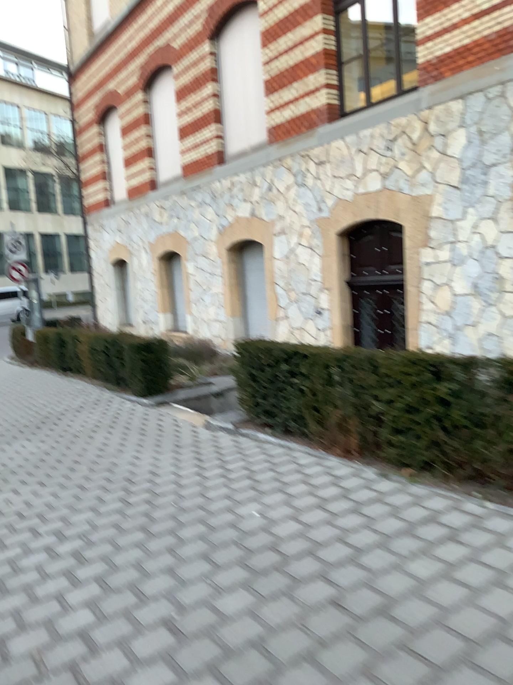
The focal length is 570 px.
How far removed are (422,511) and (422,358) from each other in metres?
1.04

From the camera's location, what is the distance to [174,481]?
4207 mm

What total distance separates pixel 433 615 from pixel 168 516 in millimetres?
1806

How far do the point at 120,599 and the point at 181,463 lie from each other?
200cm

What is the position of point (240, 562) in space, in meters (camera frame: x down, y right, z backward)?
(1.15, -0.08, -2.87)

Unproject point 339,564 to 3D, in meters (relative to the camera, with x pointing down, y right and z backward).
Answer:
(1.10, 0.40, -2.72)

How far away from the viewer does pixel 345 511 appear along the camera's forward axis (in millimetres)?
3330

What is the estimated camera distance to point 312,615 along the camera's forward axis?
2.36 metres

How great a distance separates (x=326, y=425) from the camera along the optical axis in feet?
14.9

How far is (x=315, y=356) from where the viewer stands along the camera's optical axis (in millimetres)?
4629

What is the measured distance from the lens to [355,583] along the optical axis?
2543mm

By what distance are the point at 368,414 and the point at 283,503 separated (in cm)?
102

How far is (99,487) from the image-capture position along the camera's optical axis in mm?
4422

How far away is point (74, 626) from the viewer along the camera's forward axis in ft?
8.11

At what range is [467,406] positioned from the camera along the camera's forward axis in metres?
3.53

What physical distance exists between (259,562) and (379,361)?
175cm

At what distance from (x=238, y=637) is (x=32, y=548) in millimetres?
1648

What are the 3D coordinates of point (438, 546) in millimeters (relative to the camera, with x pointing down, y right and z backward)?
(1043, 906, -2811)
